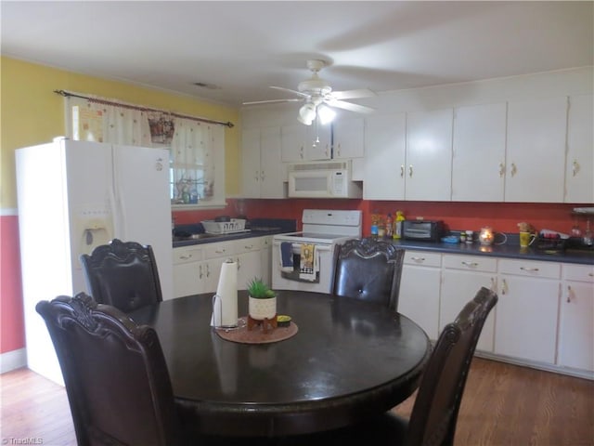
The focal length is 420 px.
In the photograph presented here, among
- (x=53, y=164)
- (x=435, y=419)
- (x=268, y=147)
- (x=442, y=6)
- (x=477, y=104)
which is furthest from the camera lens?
(x=268, y=147)

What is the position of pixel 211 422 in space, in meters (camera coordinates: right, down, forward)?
(-0.24, 0.55, 1.17)

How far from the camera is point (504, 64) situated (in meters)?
3.11

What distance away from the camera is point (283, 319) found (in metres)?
1.81

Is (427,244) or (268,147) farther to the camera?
(268,147)

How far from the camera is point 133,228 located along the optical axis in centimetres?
305

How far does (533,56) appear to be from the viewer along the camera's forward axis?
2.92m

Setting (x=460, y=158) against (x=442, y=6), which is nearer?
(x=442, y=6)

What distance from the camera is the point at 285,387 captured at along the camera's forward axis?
1250 millimetres

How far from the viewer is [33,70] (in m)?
3.10

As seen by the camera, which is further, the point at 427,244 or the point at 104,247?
the point at 427,244

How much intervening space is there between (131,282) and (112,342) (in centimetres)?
129

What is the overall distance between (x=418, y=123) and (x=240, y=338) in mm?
2865

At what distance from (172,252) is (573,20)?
308cm

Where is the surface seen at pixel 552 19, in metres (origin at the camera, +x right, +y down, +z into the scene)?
(1.40, -1.11, 2.31)

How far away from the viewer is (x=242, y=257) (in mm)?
4152

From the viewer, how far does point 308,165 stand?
14.4 feet

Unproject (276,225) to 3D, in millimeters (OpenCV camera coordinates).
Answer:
(-245, 27, 4941)

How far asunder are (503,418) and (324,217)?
2541 millimetres

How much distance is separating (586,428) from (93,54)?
3.90 meters

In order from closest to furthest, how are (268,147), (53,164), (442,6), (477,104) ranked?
(442,6), (53,164), (477,104), (268,147)

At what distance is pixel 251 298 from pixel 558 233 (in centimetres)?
284

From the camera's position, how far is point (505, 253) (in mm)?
3223
